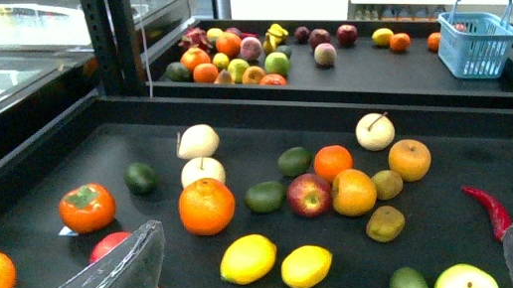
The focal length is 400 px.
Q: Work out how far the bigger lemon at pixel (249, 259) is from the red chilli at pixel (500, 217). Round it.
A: about 47cm
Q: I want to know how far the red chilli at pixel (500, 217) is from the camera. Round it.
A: about 72cm
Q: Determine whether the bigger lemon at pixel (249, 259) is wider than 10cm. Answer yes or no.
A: no
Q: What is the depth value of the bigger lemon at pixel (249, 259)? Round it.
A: about 60cm
